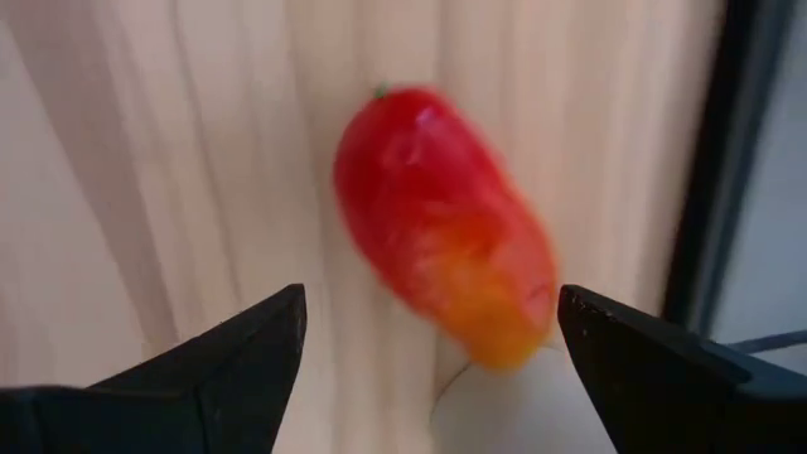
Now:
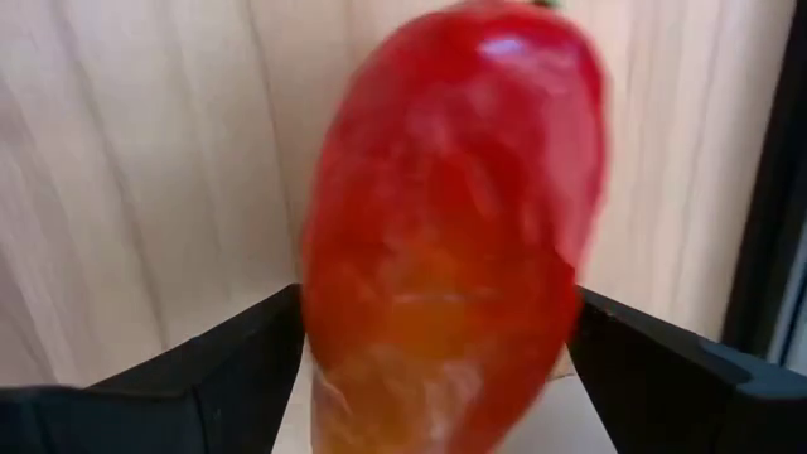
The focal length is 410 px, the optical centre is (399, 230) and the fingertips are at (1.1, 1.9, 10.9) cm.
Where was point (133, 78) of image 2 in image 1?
[228, 129]
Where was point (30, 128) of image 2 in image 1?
[170, 154]
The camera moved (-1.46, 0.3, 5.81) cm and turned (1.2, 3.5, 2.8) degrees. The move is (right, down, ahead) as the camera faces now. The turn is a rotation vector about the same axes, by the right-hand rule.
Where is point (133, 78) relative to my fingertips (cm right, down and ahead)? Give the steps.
Match in image 1: (228, 129)
Lens distortion: small
Without the rotation = (228, 129) rotated by (-1.2, -3.5, -2.8) degrees = (194, 145)
Shift in y = 145 − 78 = 67 px
Pixels from centre = 145 − 230 = -85 px
Depth = (focal length × move down − pixels from centre × move ahead) / shift = (410 × 0.3 − (-85) × 5.81) / 67 = (123 − (-493.85)) / 67 = 616.85 / 67 = 9.2 cm
Right of the camera ≈ -6.1 cm
Down from the camera ≈ -3.5 cm
From the fingertips = (right, down, depth) − fingertips = (-6.1, -3.5, 9.2) − (1.1, 1.9, 10.9) = (-7.2, -5.4, -1.7) cm
Between the fingers? no
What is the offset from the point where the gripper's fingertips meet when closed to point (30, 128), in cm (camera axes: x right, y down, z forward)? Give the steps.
Match in image 1: (170, 154)
Lens distortion: small
Without the rotation = (170, 154) rotated by (-1.2, -3.5, -2.8) degrees = (133, 172)
Shift in x = 133 − 30 = 103 px
Pixels from centre = 133 − 399 = -266 px
Depth = (focal length × move right − pixels from centre × move ahead) / shift = (410 × (-1.46) − (-266) × 5.81) / 103 = (-598.6 − (-1545.46)) / 103 = 946.86 / 103 = 9.2 cm
Right of the camera = (x − centre x) × depth / focal length = (30 − 399) × 9.2 / 410 = -8.3 cm
Down from the camera = (y − centre y) × depth / focal length = (128 − 230) × 9.2 / 410 = -2.3 cm
From the fingertips = (right, down, depth) − fingertips = (-8.3, -2.3, 9.2) − (1.1, 1.9, 10.9) = (-9.4, -4.2, -1.7) cm
Between the fingers? no
